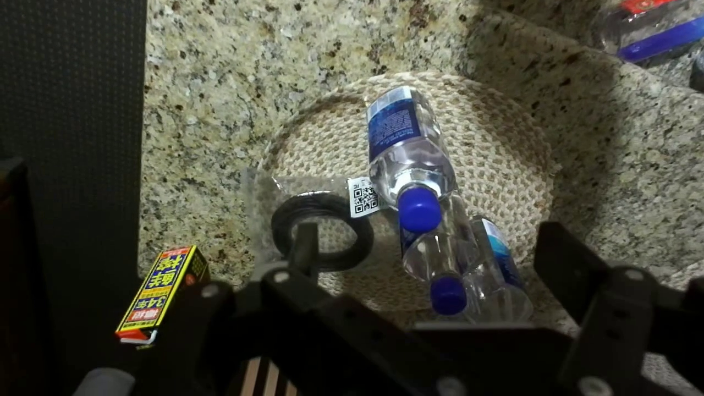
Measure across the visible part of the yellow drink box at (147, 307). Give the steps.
True span ≈ 13.1 cm
Opposite edges: (120, 340), (195, 253)
Apparent span = √((195 − 120)² + (340 − 253)²) = 115 px
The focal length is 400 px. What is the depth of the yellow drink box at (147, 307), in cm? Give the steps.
Depth = focal length × true span / apparent span = 400 × 13.1 / 115 = 45.6 cm
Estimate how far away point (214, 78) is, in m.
0.408
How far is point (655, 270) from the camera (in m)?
0.572
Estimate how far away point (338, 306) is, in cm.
9.5
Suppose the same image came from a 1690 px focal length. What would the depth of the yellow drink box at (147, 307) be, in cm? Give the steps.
Depth = focal length × true span / apparent span = 1690 × 13.1 / 115 = 192.5 cm
